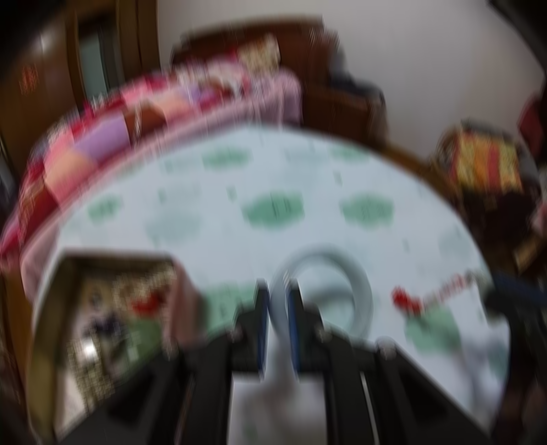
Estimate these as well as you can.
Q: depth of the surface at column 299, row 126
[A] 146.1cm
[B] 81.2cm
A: A
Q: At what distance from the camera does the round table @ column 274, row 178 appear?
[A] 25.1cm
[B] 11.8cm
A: A
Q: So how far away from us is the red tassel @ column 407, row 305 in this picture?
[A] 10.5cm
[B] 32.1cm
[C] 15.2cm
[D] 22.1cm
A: C
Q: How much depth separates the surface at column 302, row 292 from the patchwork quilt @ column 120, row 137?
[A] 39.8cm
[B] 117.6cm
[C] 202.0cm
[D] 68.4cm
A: A
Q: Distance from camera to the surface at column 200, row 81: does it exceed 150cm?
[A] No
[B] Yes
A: A
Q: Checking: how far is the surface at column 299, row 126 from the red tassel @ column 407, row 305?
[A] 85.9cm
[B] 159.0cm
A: B
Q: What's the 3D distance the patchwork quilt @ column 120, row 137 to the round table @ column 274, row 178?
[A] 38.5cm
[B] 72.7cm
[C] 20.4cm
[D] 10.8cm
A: B
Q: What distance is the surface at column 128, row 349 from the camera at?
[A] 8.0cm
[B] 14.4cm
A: A
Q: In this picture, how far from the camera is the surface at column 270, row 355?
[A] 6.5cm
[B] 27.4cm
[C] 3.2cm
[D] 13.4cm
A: D
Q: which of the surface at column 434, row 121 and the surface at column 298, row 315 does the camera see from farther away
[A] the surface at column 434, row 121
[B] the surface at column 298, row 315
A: A
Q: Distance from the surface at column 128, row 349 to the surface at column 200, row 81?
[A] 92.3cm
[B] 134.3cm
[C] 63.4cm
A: B
